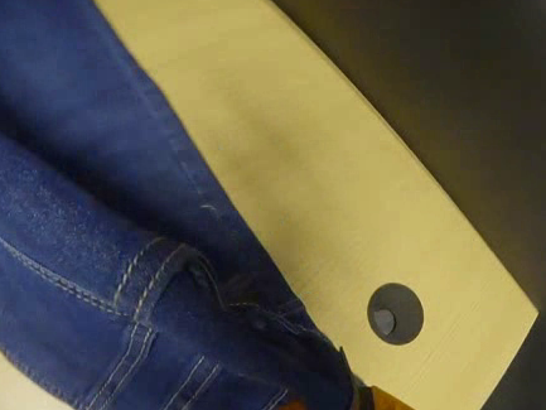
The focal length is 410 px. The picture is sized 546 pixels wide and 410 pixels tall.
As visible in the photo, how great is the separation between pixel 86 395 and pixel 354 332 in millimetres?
200

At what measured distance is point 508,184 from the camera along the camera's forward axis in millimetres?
280

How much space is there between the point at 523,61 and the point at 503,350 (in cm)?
29.7

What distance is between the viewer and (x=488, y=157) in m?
0.279

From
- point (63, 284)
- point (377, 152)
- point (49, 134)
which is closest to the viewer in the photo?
point (63, 284)

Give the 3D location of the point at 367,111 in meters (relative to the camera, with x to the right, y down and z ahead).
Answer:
(0.088, -0.101, 0.366)

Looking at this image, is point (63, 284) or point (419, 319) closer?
point (63, 284)

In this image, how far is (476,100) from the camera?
0.250 m

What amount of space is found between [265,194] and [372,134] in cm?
12.8

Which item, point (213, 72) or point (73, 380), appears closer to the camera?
point (73, 380)

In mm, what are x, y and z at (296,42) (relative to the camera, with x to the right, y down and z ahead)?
(18, -181, 367)

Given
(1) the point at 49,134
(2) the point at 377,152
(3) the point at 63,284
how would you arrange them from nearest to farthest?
(3) the point at 63,284
(1) the point at 49,134
(2) the point at 377,152

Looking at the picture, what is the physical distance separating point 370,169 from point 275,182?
0.090 m

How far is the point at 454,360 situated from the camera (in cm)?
30.1

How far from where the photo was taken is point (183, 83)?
319mm

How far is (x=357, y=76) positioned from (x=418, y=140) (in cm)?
8.8

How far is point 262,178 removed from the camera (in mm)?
313

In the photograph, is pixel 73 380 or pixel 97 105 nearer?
pixel 73 380

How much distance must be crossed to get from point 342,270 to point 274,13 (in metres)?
0.293

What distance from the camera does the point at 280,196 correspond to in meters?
0.312

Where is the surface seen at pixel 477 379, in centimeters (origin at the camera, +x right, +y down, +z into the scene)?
(17.8, 18.0, 29.8)

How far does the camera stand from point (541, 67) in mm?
187

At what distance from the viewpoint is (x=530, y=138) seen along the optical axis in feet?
0.759
